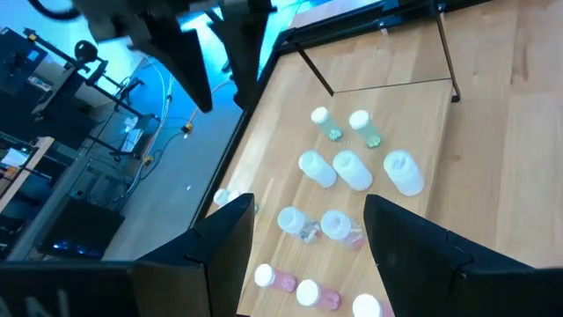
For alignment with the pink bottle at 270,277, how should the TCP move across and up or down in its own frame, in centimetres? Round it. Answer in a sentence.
It's 3 cm left and 19 cm down in the gripper's frame.

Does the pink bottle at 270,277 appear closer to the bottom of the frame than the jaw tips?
Yes.

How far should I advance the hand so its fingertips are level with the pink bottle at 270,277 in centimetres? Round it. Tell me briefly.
About 18 cm along the axis.

